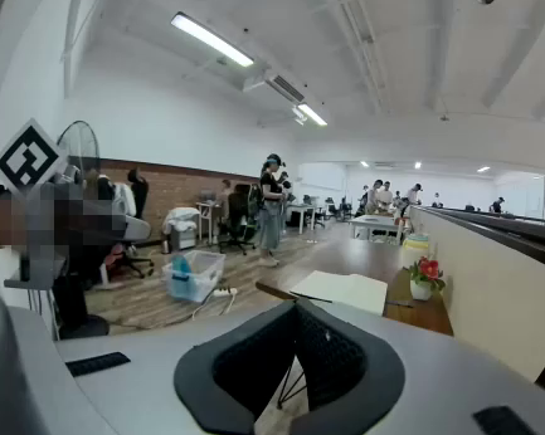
(1) I want the one farther from the camera, the notebook or pixel [285, 84].
Solution: Pixel [285, 84] lies farther out.
(2) In this image, which is closer: pixel [149, 74] or pixel [446, 169]?
Solution: pixel [149, 74]
(3) In three-dimensional space, how far apart are pixel [337, 223] and pixel [291, 252] in m?
Solution: About 3.38 m.
